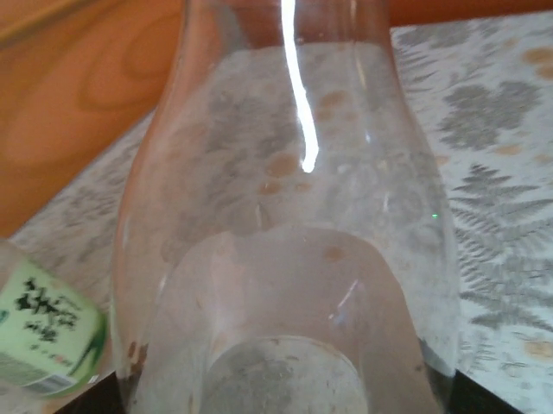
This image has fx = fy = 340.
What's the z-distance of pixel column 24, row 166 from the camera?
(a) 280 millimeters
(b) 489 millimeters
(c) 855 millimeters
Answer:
(b) 489 millimeters
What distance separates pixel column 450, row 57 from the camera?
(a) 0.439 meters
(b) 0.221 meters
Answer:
(a) 0.439 meters
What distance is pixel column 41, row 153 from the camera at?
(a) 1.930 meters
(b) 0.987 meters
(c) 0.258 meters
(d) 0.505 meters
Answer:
(d) 0.505 meters
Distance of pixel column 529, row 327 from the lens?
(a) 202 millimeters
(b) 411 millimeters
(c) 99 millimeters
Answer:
(a) 202 millimeters
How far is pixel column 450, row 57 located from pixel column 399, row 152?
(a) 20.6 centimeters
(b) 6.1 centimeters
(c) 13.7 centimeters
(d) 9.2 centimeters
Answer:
(a) 20.6 centimeters
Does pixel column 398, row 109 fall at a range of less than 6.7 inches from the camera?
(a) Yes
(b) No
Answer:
(b) No
